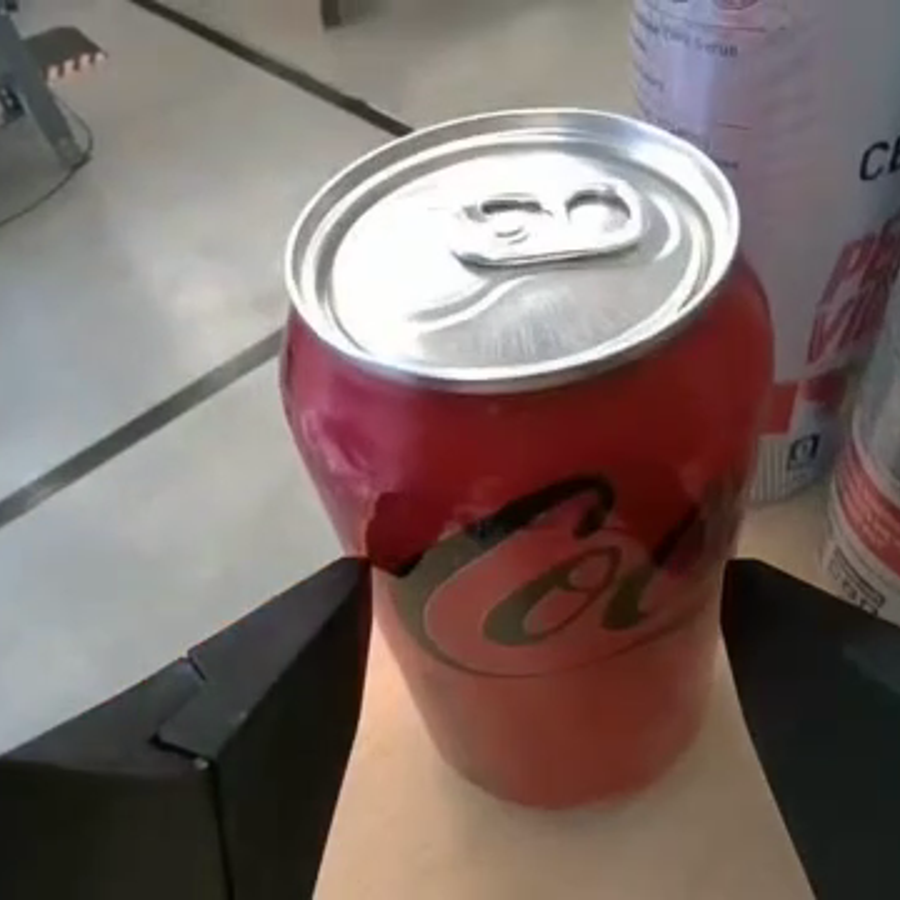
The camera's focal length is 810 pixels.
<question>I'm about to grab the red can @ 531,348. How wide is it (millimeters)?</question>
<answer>approx. 56 mm</answer>
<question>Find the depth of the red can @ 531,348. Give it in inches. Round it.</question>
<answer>approx. 3 in</answer>
